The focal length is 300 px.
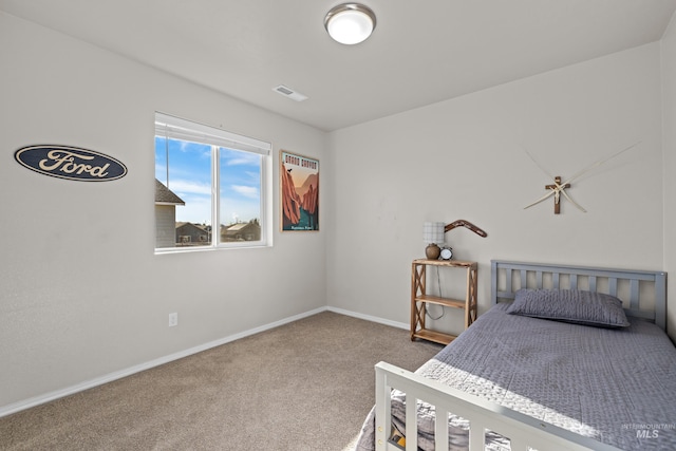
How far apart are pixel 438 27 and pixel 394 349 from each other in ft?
8.84

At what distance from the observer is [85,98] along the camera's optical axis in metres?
2.22

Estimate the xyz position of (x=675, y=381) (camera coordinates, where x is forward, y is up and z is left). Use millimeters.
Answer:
(1298, -676, -1459)

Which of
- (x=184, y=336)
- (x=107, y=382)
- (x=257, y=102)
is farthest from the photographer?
(x=257, y=102)

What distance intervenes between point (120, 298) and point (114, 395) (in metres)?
0.69

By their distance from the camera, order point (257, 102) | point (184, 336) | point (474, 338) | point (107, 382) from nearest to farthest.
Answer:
point (474, 338)
point (107, 382)
point (184, 336)
point (257, 102)

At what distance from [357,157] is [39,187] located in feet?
10.0

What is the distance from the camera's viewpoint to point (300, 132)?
3914 millimetres

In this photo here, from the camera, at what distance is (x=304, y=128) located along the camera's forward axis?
3.97 m

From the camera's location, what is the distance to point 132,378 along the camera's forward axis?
92.7 inches

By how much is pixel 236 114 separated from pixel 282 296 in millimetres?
2144

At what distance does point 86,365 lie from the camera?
7.26ft

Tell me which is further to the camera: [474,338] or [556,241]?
[556,241]

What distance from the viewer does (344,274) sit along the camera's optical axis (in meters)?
4.10

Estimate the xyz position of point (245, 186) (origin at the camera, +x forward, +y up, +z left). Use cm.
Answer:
(344, 45, 106)

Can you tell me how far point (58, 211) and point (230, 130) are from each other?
63.2 inches

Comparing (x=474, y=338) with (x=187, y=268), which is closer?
(x=474, y=338)

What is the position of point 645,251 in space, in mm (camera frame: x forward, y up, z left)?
(2244, -197, -2302)

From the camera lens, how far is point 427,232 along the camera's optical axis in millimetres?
3107

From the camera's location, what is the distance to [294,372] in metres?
2.47

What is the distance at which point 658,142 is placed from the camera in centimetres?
220

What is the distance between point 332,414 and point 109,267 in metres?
1.99

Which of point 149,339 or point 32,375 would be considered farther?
point 149,339
